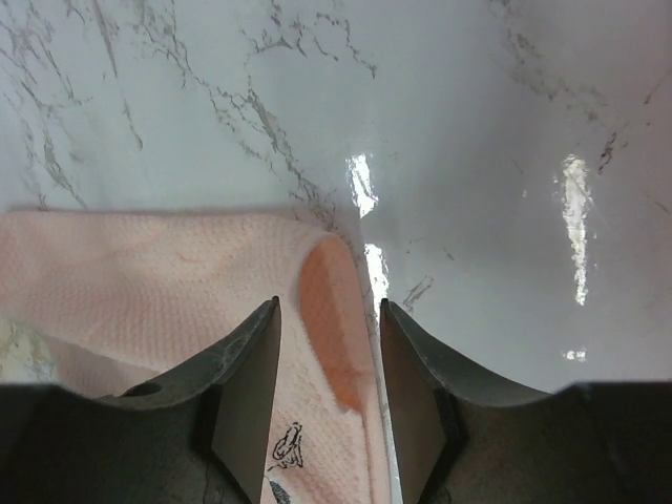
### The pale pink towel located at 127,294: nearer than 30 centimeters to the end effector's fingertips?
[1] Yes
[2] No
[1]

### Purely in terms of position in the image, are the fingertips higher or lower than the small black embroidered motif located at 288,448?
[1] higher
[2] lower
[1]

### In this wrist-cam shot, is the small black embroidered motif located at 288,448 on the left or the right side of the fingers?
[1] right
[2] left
[2]

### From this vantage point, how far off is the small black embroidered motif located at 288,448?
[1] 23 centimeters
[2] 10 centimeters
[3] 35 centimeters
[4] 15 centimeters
[1]

